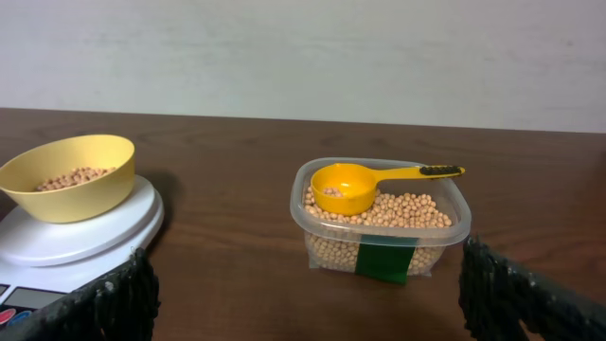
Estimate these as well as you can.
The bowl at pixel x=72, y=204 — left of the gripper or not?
yes
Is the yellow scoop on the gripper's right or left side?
right
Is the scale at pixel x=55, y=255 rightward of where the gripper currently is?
no
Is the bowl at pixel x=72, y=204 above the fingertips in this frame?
yes
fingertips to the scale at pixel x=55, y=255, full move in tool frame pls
left by 21.3 centimeters, down by 10.6 centimeters, forward by 13.5 centimeters
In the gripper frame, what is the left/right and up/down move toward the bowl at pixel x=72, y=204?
left by 20.7 centimeters, down by 7.2 centimeters
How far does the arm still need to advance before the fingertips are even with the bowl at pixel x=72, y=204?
about 16.4 centimeters
